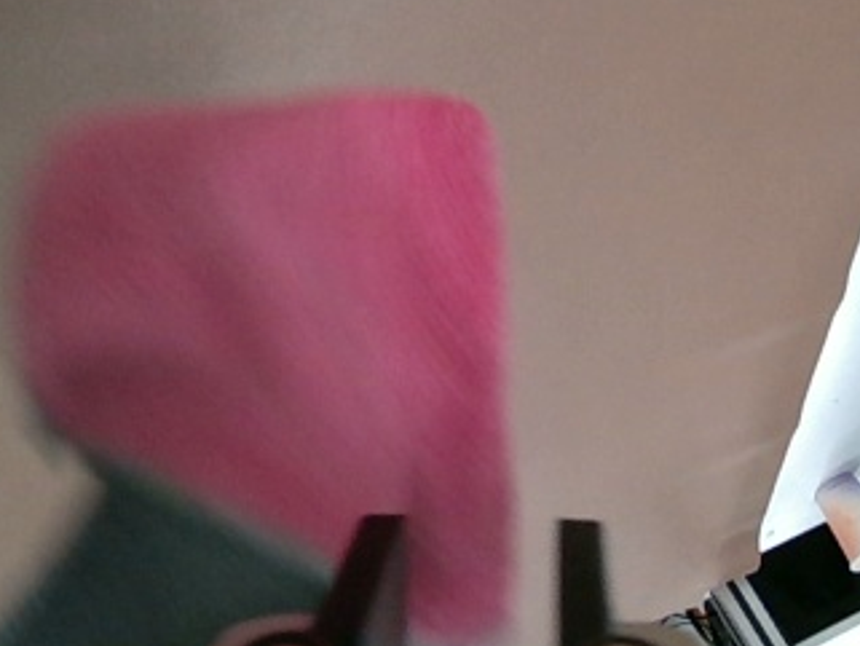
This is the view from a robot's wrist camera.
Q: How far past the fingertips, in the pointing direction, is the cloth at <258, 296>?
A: 5.9 cm.
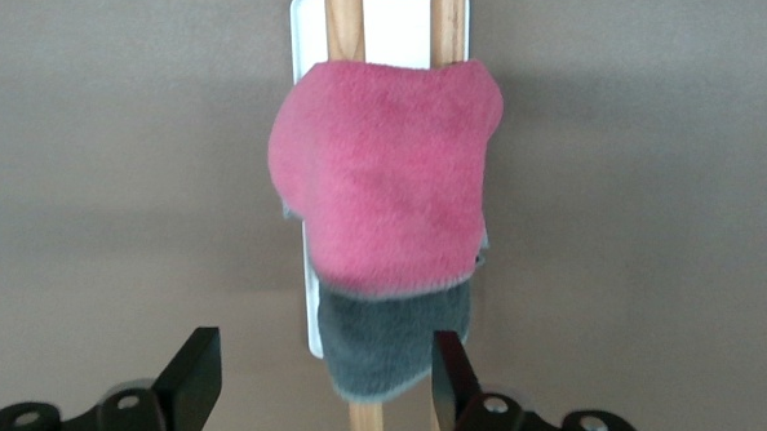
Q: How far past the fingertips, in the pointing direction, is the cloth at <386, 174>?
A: 3.1 cm.
